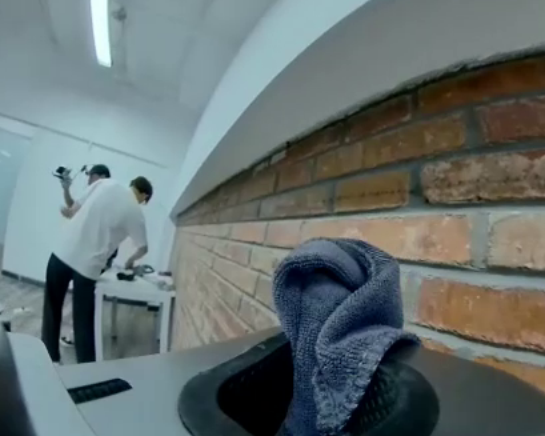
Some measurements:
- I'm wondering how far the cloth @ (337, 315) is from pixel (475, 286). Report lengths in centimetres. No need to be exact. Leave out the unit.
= 14
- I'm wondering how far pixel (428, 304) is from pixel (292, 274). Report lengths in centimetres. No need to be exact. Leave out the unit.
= 14
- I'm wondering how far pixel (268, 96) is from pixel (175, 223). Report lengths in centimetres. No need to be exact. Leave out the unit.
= 315
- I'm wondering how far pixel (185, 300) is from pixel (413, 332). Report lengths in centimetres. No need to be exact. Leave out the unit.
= 116
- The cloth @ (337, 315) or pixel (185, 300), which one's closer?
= cloth @ (337, 315)
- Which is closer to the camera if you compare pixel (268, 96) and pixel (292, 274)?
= pixel (292, 274)
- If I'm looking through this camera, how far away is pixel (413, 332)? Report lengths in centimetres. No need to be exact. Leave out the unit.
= 14
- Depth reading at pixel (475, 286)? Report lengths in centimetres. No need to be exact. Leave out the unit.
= 11
